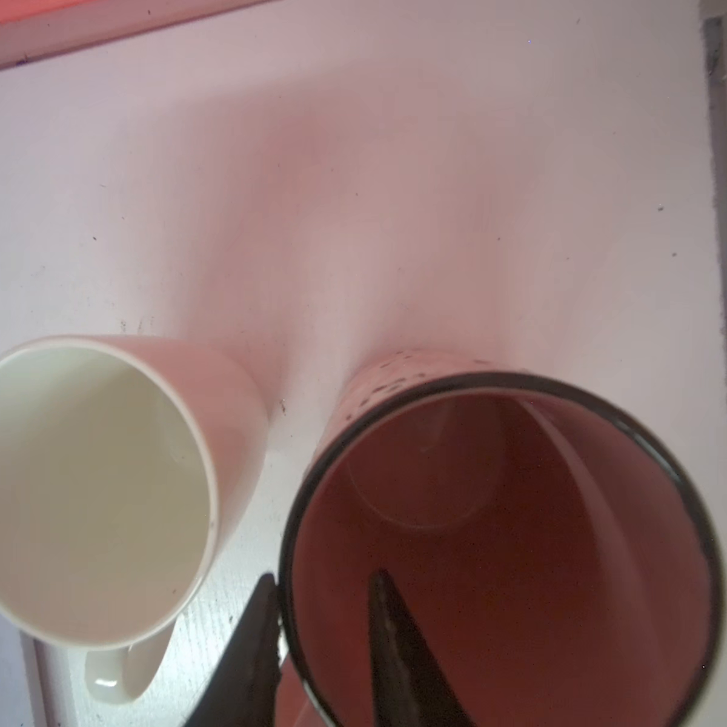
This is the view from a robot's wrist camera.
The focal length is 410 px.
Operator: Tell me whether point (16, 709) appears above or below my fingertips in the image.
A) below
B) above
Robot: A
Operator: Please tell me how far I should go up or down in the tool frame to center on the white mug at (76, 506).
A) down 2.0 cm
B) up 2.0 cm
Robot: A
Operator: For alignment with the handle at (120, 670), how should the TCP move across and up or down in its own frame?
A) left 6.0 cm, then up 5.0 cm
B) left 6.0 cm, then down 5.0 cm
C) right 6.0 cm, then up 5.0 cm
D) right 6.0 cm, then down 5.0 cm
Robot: B
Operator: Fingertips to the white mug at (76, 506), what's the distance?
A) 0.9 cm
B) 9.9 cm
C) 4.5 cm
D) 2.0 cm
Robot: B
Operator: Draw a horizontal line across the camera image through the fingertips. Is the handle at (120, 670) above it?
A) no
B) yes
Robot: A
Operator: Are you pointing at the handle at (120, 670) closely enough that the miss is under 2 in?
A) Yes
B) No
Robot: B
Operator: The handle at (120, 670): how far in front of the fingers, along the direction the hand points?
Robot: 1.2 cm
